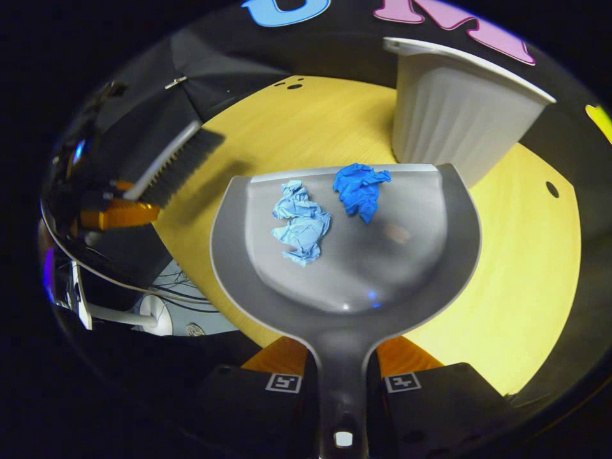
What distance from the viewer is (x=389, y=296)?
12.9cm

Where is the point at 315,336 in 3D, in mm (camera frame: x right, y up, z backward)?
(3, -71, -105)

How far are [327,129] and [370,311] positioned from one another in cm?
28.0

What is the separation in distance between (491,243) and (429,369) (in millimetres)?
181

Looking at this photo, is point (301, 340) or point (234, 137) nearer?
point (301, 340)

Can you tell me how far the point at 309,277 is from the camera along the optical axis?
5.94 inches

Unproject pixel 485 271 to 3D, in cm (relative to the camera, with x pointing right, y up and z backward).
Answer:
(17.6, -4.8, -14.0)

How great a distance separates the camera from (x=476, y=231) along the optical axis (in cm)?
10.4

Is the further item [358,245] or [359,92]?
[359,92]

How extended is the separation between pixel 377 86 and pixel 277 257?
465 mm

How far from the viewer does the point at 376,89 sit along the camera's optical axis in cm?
32.5

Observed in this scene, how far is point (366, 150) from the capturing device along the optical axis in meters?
0.238

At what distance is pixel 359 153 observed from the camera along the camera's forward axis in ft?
0.779

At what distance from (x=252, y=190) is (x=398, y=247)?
0.145 metres

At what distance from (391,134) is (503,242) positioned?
22.3 cm

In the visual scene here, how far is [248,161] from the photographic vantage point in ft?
0.914

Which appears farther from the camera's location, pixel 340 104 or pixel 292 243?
pixel 340 104

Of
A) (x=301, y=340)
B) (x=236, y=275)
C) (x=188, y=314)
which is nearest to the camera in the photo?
(x=301, y=340)

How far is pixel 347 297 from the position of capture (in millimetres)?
137

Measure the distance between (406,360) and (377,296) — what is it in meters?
0.064

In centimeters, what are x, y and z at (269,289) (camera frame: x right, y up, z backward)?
(-3.0, -5.2, -15.1)

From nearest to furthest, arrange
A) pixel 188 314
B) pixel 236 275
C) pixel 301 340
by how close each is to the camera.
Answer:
pixel 301 340 < pixel 236 275 < pixel 188 314

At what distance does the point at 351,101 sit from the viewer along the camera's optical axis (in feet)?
1.016
